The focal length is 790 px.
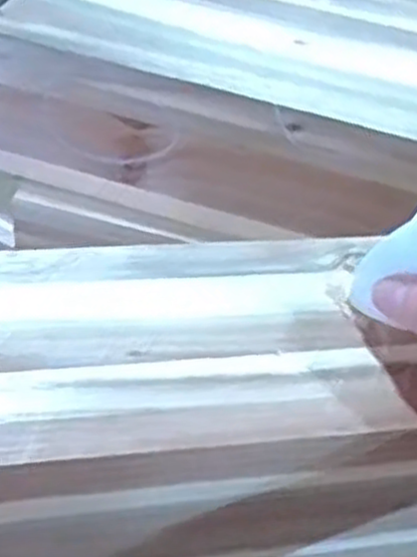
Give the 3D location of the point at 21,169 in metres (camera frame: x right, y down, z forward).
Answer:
(-0.136, -0.078, 0.585)

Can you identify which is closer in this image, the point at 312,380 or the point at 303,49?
the point at 312,380

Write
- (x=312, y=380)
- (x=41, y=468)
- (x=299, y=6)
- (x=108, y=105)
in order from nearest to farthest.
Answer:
(x=41, y=468)
(x=312, y=380)
(x=108, y=105)
(x=299, y=6)

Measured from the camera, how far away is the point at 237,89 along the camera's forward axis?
1.726 feet

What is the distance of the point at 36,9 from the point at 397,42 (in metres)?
0.26

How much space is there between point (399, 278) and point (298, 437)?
0.243 feet

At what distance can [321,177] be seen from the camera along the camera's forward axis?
1.779 feet

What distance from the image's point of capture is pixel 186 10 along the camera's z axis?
0.62 metres

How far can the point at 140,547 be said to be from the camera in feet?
1.16

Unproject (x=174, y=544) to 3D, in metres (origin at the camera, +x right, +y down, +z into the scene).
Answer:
(-0.015, 0.124, 0.360)

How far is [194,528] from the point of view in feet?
1.14

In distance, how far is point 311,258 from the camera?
0.36 m

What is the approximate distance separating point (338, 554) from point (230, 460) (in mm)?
157

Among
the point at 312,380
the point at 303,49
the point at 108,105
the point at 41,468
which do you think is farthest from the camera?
the point at 303,49

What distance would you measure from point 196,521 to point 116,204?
0.29 m

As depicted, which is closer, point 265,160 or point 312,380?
point 312,380

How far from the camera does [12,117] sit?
1.834ft

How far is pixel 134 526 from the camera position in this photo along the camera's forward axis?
0.33 metres

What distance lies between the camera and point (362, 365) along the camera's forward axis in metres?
0.33

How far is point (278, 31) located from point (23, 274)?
0.36m

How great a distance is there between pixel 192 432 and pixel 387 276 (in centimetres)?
10.1

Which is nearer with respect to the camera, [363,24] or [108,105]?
[108,105]

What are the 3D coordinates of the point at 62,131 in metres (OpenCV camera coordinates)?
(-0.100, -0.099, 0.555)
